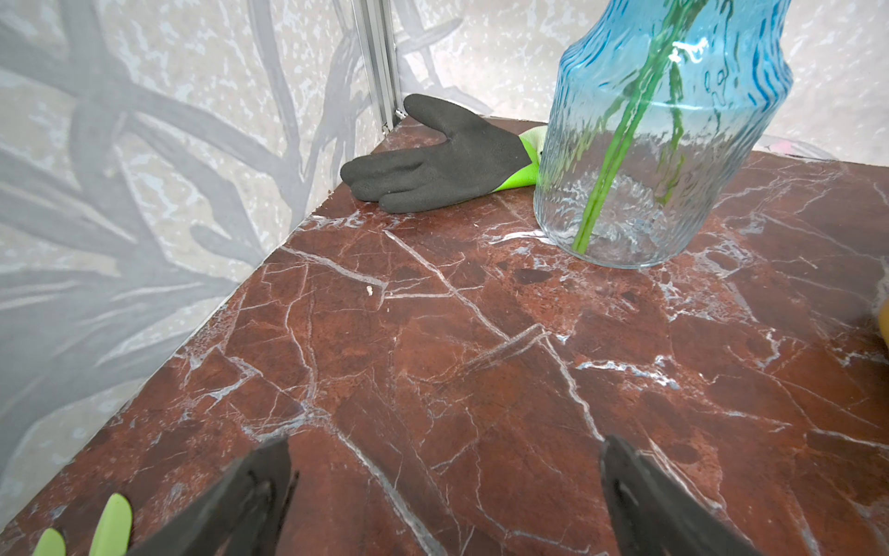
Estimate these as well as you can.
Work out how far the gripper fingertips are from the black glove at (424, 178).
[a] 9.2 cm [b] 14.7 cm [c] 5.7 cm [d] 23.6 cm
d
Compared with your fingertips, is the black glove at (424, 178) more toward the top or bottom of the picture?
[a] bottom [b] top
b
